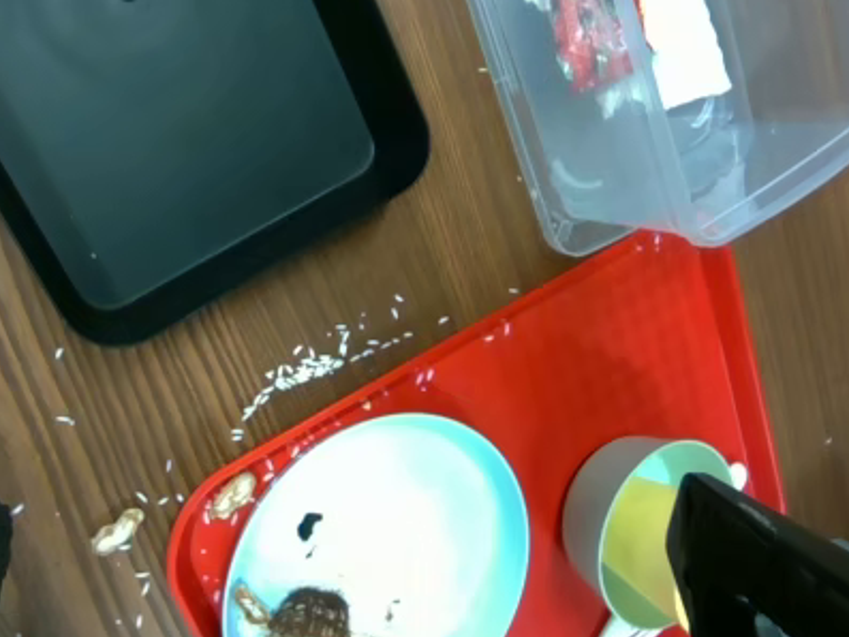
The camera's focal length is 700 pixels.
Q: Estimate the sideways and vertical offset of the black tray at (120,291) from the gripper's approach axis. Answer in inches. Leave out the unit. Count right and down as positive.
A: -4.0, 3.2
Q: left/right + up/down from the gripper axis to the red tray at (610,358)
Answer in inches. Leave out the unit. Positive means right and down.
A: 7.0, 7.1
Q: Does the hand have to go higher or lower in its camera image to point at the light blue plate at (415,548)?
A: down
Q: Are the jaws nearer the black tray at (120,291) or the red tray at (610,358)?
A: black tray
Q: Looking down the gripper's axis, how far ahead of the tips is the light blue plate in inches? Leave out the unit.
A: 8.3
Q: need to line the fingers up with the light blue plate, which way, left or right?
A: right
